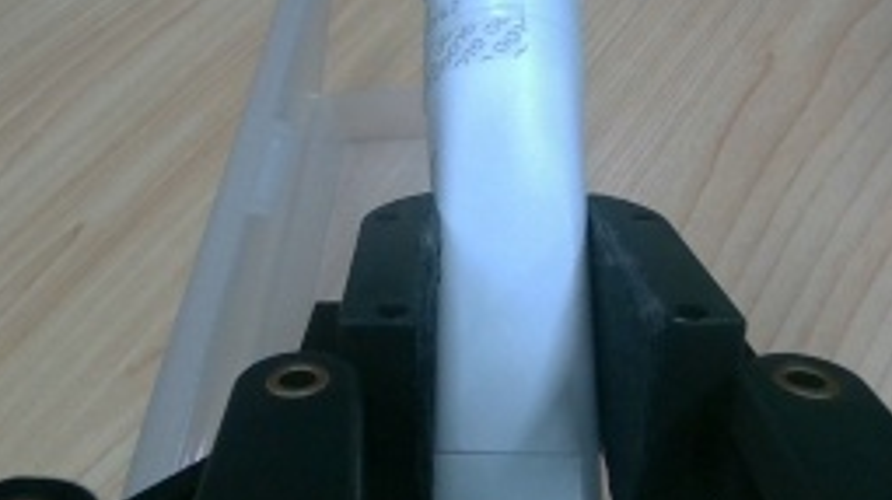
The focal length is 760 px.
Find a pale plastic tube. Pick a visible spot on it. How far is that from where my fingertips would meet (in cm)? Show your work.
Where the fingertips would meet: pixel (502, 288), depth ~ 11.4 cm
Pale plastic tube: pixel (501, 169), depth ~ 10.0 cm
Forward = object depth - fingertip depth = 10.0 - 11.4 = -1.4 cm
Right of the fingertips ~ -0.1 cm
Down from the fingertips ~ -1.6 cm
Straight-line distance = sqrt(forward**2 + right**2 + down**2) = sqrt((-1.4)**2 + (-0.1)**2 + (-1.6)**2) = 2.1 cm
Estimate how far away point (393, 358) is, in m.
0.078
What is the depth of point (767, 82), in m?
0.227
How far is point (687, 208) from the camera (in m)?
0.207
